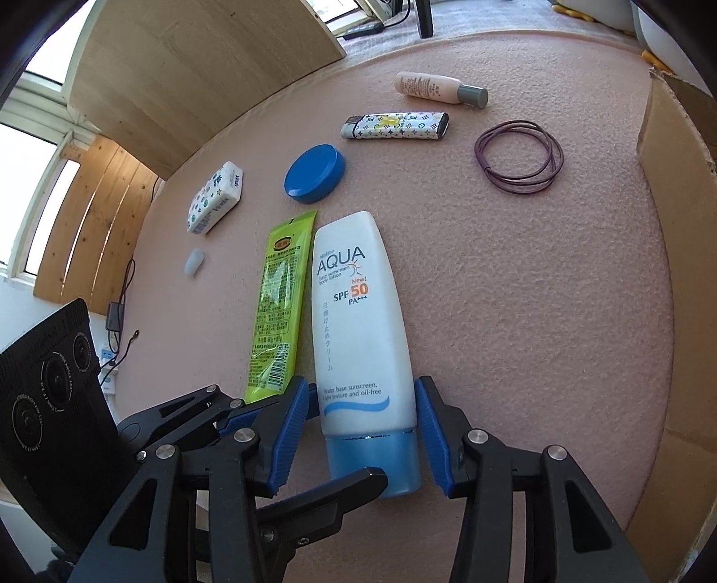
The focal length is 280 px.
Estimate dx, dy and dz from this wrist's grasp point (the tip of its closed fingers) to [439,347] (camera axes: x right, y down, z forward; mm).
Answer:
(36, -19, -3)

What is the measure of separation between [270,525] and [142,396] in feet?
1.344

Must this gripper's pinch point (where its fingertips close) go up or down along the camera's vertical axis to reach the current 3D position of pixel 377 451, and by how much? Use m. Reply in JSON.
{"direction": "down", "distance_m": 0.021}

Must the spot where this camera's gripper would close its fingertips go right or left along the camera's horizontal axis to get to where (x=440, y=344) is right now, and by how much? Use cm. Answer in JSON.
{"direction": "right", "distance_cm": 3.7}

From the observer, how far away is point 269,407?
0.096 m

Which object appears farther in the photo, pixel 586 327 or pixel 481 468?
pixel 586 327

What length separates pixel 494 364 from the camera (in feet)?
0.364

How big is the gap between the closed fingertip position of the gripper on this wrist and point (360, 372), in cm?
1.7

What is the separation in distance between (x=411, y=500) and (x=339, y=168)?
209 mm

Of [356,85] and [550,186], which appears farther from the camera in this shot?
[356,85]

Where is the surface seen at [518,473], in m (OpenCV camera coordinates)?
(0.048, 0.049, 0.063)

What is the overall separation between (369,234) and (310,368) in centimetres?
8.4

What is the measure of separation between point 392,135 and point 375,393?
162 mm

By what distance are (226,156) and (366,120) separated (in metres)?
0.261

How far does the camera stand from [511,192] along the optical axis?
0.118 meters

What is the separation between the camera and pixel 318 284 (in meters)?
0.139

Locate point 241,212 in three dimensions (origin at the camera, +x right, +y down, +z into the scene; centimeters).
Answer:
(-11.8, -9.8, 24.5)

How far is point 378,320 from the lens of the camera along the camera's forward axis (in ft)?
0.395

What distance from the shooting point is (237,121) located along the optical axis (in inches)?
13.65

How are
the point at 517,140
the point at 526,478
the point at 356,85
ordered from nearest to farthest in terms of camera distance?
the point at 526,478
the point at 517,140
the point at 356,85

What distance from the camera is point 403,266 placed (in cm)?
14.4

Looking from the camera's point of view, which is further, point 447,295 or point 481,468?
point 447,295

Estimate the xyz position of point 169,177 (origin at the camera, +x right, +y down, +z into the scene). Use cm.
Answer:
(-47.2, -33.2, 50.6)

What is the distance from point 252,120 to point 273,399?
0.388m

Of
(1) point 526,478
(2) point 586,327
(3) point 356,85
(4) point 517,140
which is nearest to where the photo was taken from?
(1) point 526,478

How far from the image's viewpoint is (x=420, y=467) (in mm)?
116

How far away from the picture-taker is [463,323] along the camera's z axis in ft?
0.401
